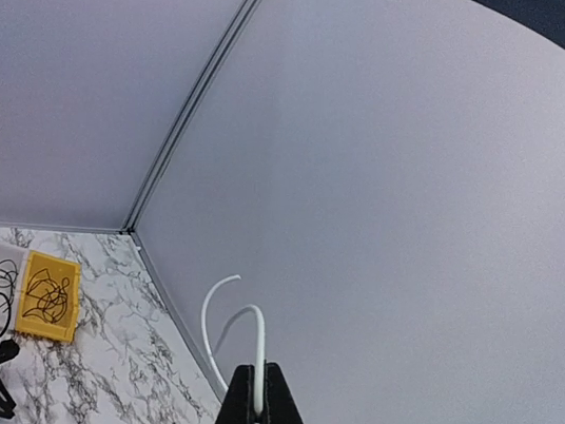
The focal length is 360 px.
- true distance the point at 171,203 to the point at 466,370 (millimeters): 800
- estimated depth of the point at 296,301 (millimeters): 677
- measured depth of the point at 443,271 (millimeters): 515
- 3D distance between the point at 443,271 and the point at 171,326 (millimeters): 643
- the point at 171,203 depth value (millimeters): 952
